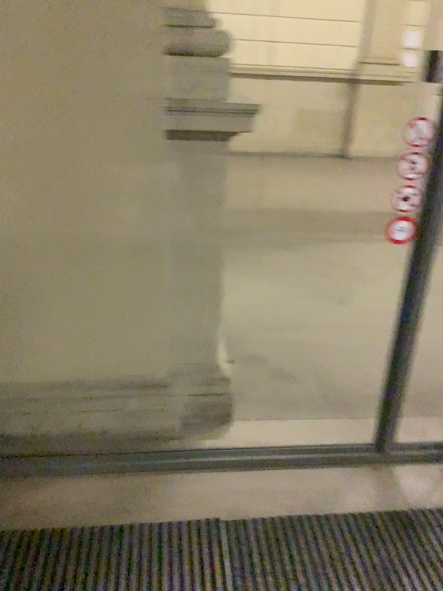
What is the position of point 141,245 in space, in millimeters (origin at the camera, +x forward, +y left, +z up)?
(1993, 296, 187)

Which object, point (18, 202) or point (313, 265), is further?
point (313, 265)

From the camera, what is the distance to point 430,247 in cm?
180

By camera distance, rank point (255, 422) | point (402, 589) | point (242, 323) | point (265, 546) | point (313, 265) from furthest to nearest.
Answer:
point (313, 265) > point (242, 323) > point (255, 422) > point (265, 546) > point (402, 589)

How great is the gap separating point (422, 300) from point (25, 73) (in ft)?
5.00

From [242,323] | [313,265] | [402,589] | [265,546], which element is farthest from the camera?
[313,265]

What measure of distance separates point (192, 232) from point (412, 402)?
4.49 ft

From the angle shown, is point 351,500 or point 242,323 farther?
point 242,323

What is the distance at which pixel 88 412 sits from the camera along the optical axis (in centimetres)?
220

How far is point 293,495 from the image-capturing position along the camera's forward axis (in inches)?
77.2

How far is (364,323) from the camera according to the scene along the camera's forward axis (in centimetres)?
331

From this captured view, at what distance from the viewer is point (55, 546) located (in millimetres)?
1727

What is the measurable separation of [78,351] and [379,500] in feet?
4.19

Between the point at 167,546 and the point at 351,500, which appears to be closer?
the point at 167,546

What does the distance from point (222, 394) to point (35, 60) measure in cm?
148

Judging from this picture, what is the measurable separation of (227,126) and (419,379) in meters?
1.66

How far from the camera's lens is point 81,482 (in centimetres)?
197

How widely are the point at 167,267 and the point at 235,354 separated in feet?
3.34

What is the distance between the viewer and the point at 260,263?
425 centimetres

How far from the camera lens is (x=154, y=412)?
2240 millimetres

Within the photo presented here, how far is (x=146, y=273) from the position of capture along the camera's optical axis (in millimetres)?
2044

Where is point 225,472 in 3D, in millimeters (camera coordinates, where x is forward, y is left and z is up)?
(2041, -14, -675)

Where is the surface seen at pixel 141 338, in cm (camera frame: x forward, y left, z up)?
(215, 32, -17)
